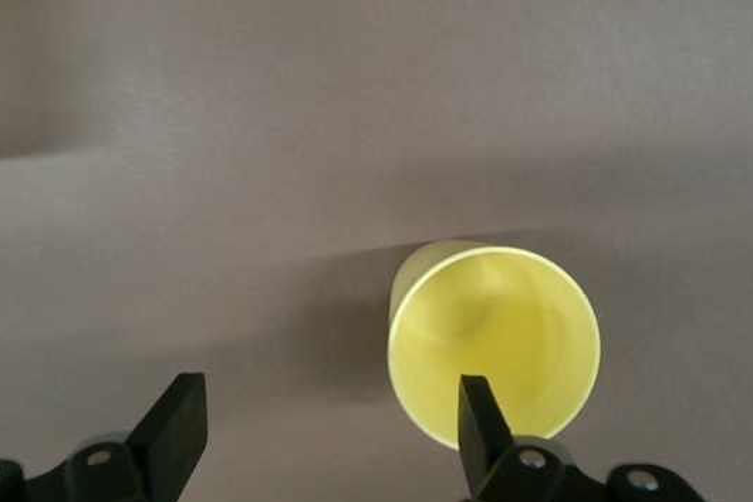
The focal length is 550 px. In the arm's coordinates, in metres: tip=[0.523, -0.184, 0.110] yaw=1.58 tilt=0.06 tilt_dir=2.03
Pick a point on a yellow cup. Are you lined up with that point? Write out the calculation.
Yellow cup: pixel (497, 313)
Spot straight below the gripper: (333, 321)
Gap right in the picture ≈ 0.081 m
Gap up in the picture ≈ 0.002 m
Picture right, in the arm's axes = (cos(yaw), sin(yaw)) = (cos(1.58), sin(1.58)) = (-0.009, 1.000)
Picture up, in the arm's axes = (-sin(yaw), cos(yaw)) = (-1.000, -0.009)
Move = gap right * picture right + gap up * picture up = 0.081 * (-0.009, 1.000) + 0.002 * (-1.000, -0.009) = (-0.003, 0.081) m
Goal = tip + move = (0.523, -0.184) + (-0.003, 0.081) = (0.520, -0.103) m
Distance to move = sqrt((-0.003)^2 + 0.081^2) = 0.081 m
Lined up (within 0.02 m)? 0.081 >= 0.02, so no
